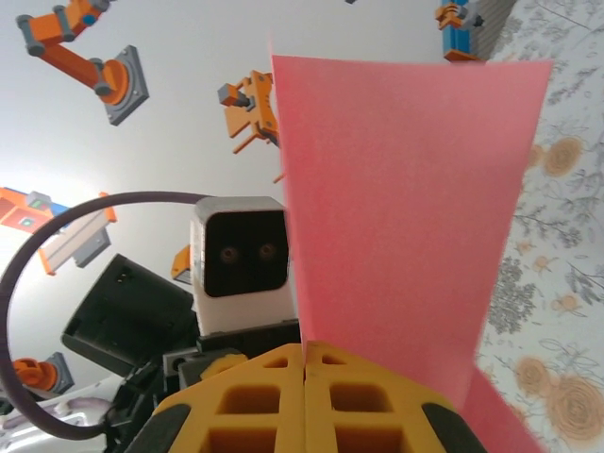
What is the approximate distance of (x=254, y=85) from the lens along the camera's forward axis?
0.58 m

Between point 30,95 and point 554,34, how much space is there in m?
0.70

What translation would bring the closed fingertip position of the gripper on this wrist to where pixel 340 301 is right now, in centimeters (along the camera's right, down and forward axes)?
(1.1, -1.1, 1.9)

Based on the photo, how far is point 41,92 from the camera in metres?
0.55

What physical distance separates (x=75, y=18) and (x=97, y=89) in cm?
9.6

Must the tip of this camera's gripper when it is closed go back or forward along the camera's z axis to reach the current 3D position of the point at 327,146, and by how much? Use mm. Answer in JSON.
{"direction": "forward", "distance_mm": 25}

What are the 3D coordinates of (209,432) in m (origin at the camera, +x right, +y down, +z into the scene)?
(-0.015, 0.033, 0.058)

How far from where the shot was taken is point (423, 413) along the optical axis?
6.1 cm

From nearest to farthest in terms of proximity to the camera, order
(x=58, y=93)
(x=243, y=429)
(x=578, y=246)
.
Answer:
1. (x=243, y=429)
2. (x=578, y=246)
3. (x=58, y=93)

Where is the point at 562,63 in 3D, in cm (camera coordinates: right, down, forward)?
(27.6, -17.3, 39.3)

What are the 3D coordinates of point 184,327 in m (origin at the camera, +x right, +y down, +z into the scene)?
(-0.073, 0.063, 0.230)

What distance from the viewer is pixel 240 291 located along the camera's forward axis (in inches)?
7.07

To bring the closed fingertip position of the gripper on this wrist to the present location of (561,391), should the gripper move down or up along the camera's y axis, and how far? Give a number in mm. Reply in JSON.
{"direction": "down", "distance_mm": 91}

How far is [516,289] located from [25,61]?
69.6 cm

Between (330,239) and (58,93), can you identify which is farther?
(58,93)

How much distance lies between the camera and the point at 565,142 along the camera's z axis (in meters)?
0.35

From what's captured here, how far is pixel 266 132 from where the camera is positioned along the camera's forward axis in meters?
0.60

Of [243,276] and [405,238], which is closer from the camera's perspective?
[405,238]

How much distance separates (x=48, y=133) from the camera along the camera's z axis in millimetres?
562

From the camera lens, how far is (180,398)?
0.07 meters

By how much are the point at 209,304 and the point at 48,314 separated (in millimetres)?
630

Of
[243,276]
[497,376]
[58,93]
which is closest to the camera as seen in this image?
[243,276]

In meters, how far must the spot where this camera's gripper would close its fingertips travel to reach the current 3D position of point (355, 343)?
0.02

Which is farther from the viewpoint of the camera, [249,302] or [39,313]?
[39,313]

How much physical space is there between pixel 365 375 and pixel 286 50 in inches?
22.96

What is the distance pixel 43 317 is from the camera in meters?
0.65

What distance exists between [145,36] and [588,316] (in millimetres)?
625
